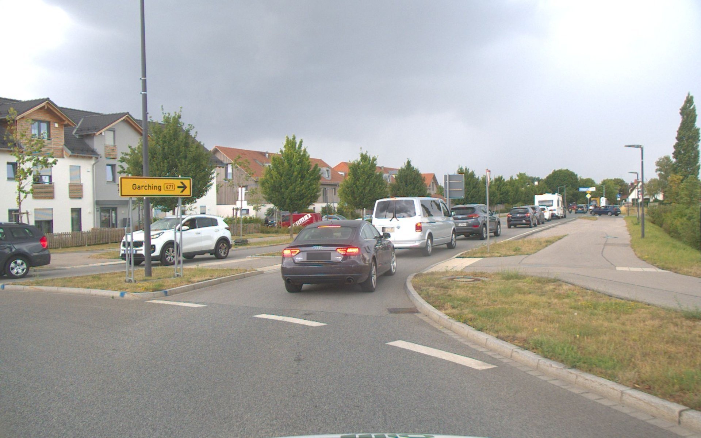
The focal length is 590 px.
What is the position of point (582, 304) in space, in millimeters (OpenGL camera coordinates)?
(3539, -1323, -9200)

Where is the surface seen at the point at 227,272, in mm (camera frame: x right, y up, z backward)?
(-3348, -1414, -15316)

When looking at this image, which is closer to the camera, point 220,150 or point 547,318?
point 547,318

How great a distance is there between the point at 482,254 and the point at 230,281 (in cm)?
821

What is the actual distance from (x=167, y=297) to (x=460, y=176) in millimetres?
63370

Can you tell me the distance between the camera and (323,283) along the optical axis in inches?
442

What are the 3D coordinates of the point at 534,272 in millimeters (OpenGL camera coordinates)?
(4013, -1222, -13285)

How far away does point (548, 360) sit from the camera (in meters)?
5.90

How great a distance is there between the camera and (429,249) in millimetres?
19919

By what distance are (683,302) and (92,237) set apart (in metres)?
37.3

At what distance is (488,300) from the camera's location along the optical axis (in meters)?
9.74

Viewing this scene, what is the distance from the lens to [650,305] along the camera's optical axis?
875cm

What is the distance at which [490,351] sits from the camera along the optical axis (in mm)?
6750

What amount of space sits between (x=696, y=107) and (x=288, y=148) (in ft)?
207

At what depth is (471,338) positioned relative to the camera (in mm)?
7322

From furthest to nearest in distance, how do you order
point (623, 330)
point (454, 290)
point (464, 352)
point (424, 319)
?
point (454, 290) → point (424, 319) → point (623, 330) → point (464, 352)

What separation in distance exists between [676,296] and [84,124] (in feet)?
148

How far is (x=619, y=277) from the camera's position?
40.5ft

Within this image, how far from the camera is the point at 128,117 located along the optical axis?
46.0 m

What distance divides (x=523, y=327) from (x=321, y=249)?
4601mm

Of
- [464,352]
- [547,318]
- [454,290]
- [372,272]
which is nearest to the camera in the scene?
[464,352]

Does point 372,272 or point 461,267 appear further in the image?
point 461,267

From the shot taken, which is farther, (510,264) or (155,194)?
(510,264)
